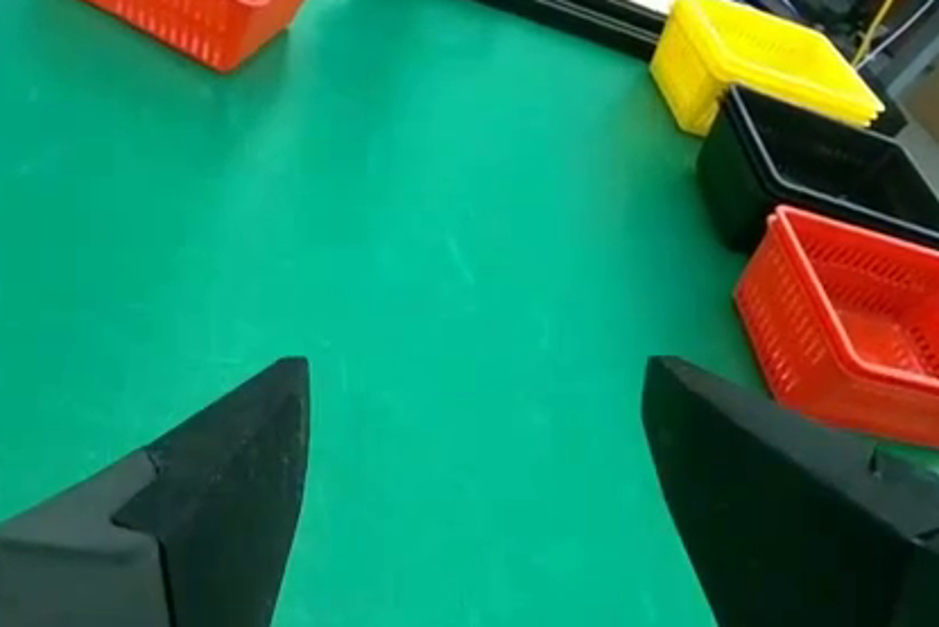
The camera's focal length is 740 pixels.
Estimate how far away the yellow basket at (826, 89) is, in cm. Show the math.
Actual size ≈ 16.3 cm
Opposite edges: (658, 48), (869, 123)
Size in pixels = √((869 - 658)² + (123 - 48)²) = 224 px
Distance from the camera = focal length · actual size / size in pixels = 740 · 16.3 / 224 = 53.8 cm
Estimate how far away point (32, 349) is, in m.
0.26
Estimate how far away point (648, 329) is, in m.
0.39
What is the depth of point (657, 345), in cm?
38.8
